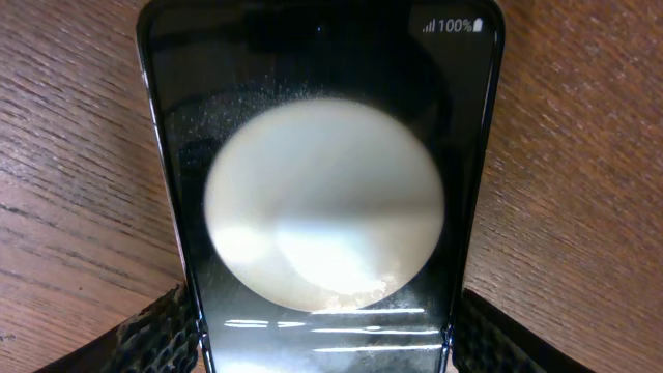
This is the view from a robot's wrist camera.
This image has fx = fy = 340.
To get the tool pointing straight at the phone at (x=240, y=57), which way do I go and by how much (m)? Positive means right and down.
Answer:
(-0.017, -0.066)
Report the depth value at the phone at (x=240, y=57). Report lengths in m.
Answer:
0.068
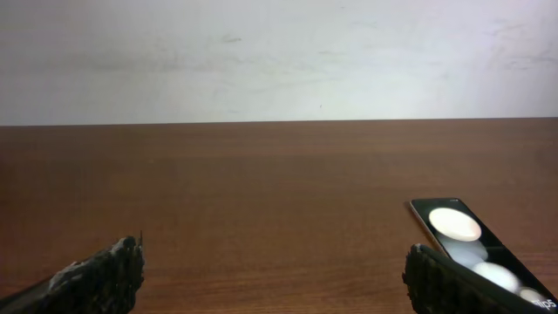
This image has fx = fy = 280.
Report the depth value at the phone at (x=466, y=240). Report lengths in m.
Answer:
0.324
